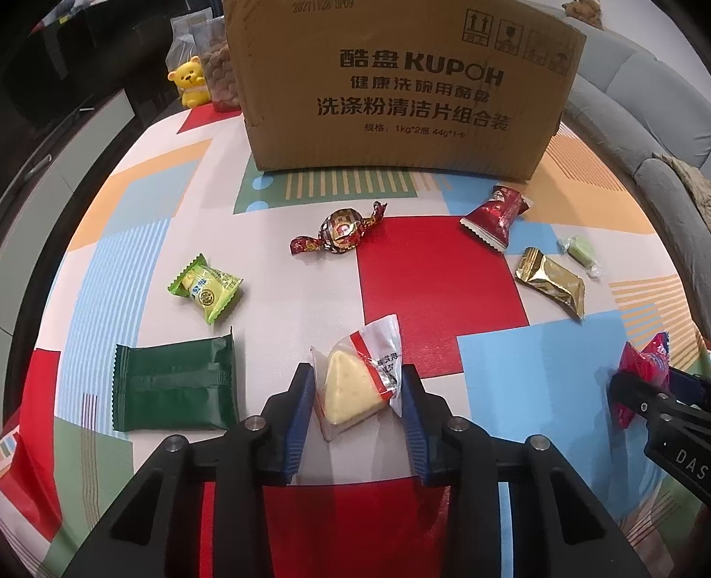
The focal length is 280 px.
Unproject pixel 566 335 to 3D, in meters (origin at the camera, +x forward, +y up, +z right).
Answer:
(0.137, -0.028, 0.131)

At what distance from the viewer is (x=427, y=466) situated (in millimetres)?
61

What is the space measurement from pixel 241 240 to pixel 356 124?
10.9 centimetres

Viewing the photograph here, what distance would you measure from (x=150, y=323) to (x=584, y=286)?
0.290 meters

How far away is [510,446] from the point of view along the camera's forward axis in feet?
0.210

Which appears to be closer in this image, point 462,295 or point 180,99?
point 462,295

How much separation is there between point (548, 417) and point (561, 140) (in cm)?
36.6

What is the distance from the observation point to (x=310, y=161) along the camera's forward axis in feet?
0.636

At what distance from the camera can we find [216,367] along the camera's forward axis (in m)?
0.122

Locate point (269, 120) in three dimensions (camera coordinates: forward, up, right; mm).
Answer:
(158, 114, -57)

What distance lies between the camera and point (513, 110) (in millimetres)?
144

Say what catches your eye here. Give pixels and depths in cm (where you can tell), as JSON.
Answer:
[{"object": "yellow bear figurine", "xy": [190, 81]}, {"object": "table", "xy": [418, 263], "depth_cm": 16.2}]

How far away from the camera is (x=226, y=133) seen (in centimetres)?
25.3

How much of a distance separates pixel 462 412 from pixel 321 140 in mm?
189

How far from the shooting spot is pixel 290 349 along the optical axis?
0.449 ft

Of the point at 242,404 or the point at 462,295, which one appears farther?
the point at 462,295

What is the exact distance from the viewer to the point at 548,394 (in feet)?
0.394

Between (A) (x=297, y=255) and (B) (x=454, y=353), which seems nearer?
(B) (x=454, y=353)
